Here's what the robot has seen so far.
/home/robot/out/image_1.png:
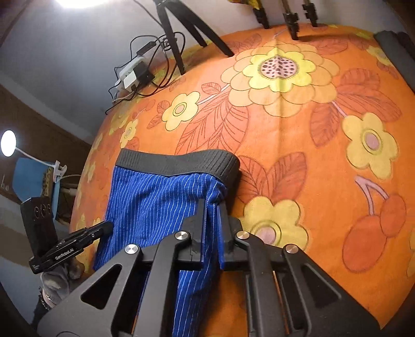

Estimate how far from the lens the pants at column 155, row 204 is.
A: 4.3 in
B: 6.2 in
B

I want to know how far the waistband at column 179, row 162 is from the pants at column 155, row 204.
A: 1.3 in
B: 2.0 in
B

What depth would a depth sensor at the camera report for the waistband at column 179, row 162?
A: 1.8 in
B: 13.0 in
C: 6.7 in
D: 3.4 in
C

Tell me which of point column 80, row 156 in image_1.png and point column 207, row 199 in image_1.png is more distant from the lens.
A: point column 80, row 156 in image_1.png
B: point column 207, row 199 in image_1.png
A

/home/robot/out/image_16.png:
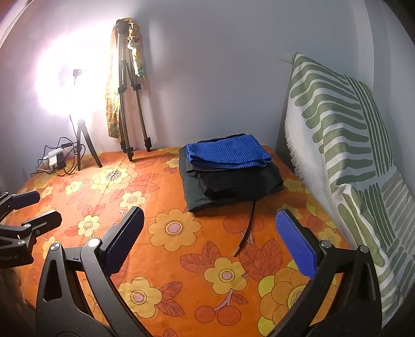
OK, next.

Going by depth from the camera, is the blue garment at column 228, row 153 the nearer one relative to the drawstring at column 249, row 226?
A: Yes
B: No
B

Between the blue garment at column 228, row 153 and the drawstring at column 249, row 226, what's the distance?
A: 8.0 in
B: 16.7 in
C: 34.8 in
A

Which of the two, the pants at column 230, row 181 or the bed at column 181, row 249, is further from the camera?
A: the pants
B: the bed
A

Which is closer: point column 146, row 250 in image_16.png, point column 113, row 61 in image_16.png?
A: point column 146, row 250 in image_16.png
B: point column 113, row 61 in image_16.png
A

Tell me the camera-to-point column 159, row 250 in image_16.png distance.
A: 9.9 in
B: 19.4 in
A

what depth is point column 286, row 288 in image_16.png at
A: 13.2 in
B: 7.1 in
B

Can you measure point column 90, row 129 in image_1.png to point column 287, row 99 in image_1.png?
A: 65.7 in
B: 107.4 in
A

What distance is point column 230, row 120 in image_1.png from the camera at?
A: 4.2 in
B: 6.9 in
B

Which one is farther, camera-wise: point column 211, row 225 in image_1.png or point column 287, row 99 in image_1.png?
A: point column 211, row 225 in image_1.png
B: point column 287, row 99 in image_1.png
B

